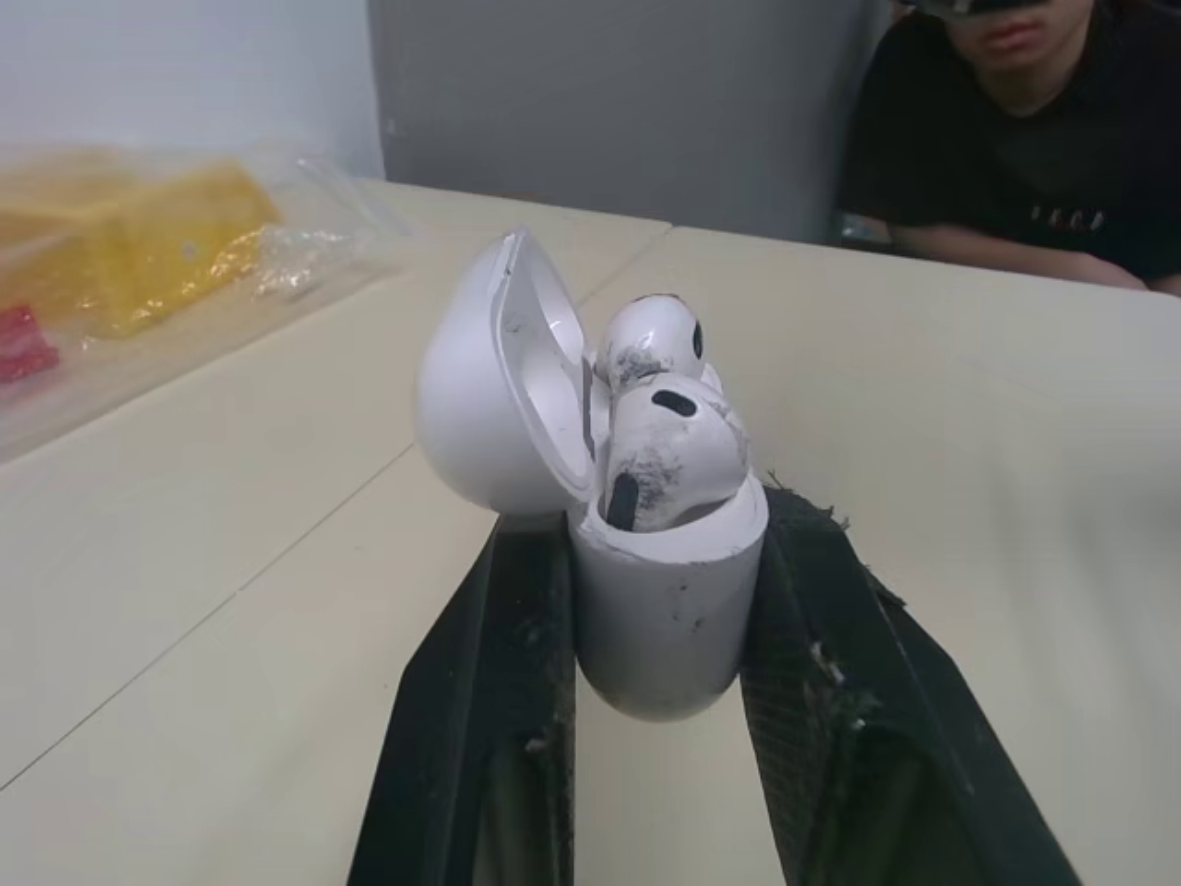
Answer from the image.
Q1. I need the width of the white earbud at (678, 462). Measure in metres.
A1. I'd estimate 0.013 m.

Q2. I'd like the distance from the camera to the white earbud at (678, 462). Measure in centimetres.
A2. Its depth is about 6.6 cm.

